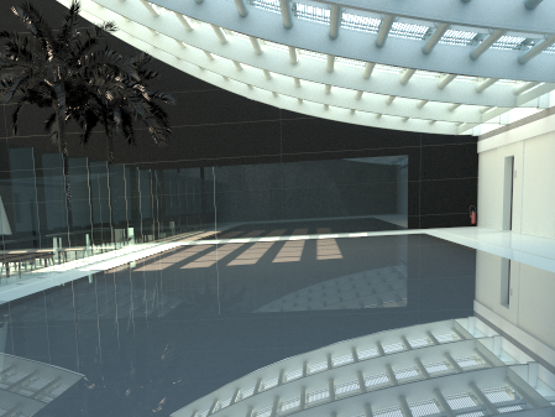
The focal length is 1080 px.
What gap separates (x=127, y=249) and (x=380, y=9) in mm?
18255

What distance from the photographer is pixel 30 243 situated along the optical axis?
22.8 m

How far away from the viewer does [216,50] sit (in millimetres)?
30384

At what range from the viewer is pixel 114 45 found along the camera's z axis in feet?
142

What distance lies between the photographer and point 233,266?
79.6ft

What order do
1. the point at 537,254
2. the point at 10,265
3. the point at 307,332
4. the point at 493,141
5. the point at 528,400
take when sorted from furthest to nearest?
the point at 493,141, the point at 537,254, the point at 10,265, the point at 307,332, the point at 528,400

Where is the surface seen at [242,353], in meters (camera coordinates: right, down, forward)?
(-0.30, 1.27, 9.88)

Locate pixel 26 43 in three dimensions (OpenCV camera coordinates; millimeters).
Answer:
(-6839, -4371, 31083)

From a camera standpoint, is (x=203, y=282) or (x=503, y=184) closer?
(x=203, y=282)

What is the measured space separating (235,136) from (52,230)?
18789 mm

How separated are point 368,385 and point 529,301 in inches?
244

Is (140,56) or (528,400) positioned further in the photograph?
(140,56)

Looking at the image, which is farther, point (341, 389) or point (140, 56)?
point (140, 56)

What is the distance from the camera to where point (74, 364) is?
31.4 ft

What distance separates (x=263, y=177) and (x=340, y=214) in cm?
314

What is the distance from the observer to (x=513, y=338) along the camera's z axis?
33.4 ft

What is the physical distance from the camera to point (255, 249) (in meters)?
33.0

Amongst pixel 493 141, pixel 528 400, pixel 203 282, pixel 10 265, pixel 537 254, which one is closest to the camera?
pixel 528 400

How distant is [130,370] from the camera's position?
29.7 ft

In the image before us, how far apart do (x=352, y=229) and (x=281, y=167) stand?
3475 mm

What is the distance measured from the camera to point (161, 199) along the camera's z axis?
41868mm

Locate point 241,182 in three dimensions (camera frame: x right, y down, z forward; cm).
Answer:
(-134, -92, 4178)

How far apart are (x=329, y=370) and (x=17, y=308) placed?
831cm
